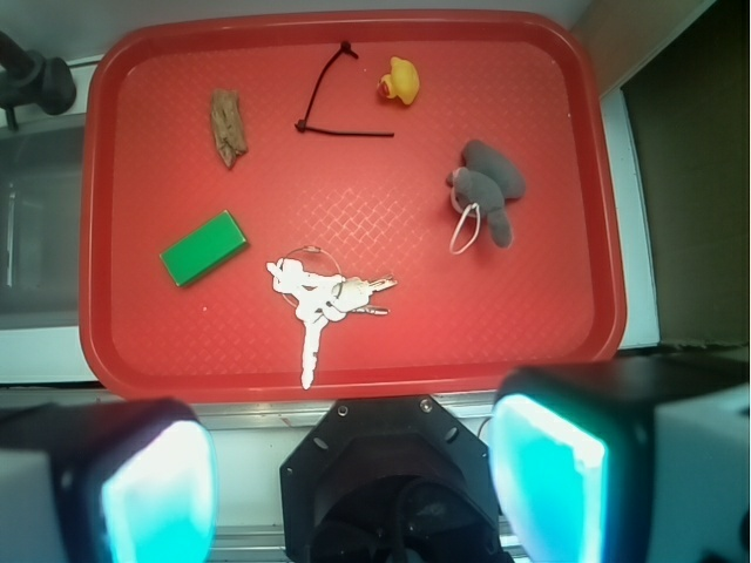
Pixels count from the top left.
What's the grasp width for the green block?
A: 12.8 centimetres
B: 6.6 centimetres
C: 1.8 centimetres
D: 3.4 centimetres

D

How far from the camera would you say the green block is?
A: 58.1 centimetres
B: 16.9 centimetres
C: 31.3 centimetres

C

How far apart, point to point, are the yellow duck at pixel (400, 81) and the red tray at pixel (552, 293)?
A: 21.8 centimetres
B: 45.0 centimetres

A

